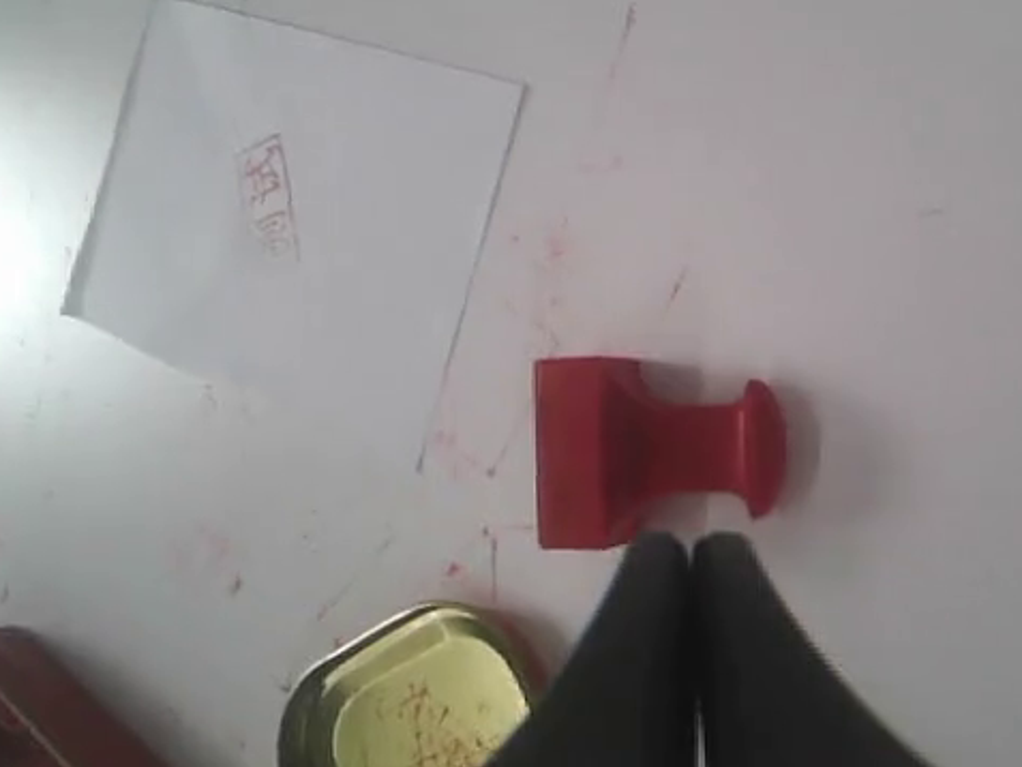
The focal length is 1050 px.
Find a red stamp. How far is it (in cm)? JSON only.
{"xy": [264, 172], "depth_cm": 30.6}
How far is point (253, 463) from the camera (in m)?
0.30
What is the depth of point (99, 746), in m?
0.31
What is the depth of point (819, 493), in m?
0.23
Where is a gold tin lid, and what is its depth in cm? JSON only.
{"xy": [386, 727], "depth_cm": 27.1}
